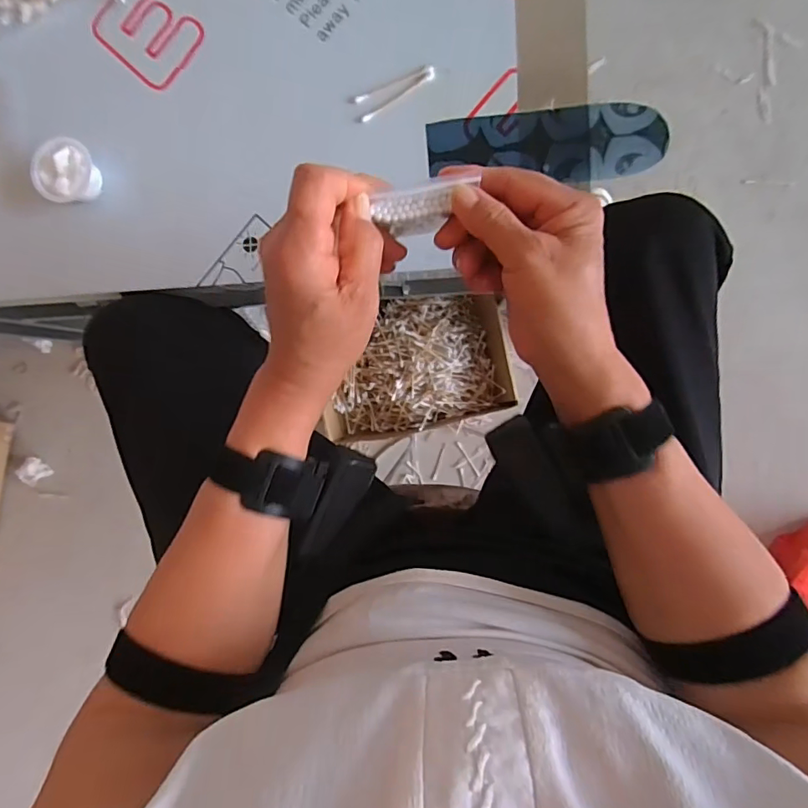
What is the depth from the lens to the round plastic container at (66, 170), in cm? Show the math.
Edges: (29, 173), (101, 173)
True size across the view ≈ 6.3 cm
Apparent size = 101 - 29 = 72 px
Focal length ≈ 500 px
Depth = focal length · true size / apparent size = 500 · 6.3 / 72 = 43.8 cm
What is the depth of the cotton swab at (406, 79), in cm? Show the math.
Edges: (351, 103), (434, 68)
True size across the view ≈ 7.7 cm
Apparent size = √((434 - 351)² + (103 - 68)²) = 90 px
Depth = focal length · true size / apparent size = 500 · 7.7 / 90 = 42.8 cm
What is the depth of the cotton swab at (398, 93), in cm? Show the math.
Edges: (354, 105), (435, 69)
True size across the view ≈ 7.5 cm
Apparent size = √((435 - 354)² + (105 - 69)²) = 89 px
Depth = focal length · true size / apparent size = 500 · 7.5 / 89 = 42.1 cm
